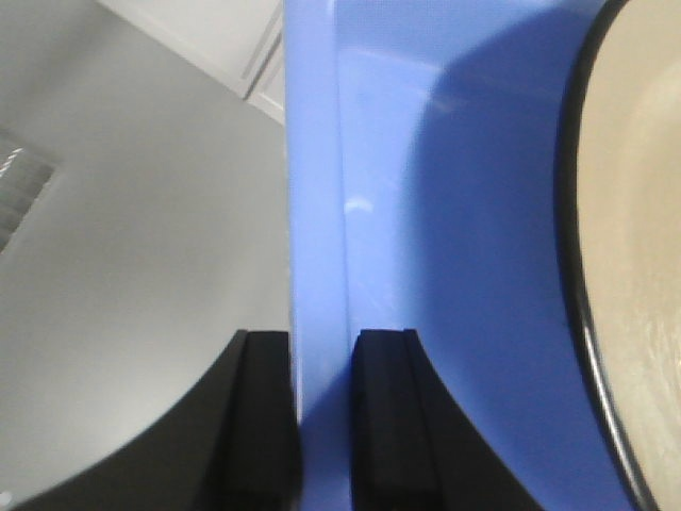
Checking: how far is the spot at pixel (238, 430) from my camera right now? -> Roughly 81mm
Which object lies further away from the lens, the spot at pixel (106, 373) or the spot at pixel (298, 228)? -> The spot at pixel (106, 373)
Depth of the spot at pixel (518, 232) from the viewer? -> Roughly 199mm
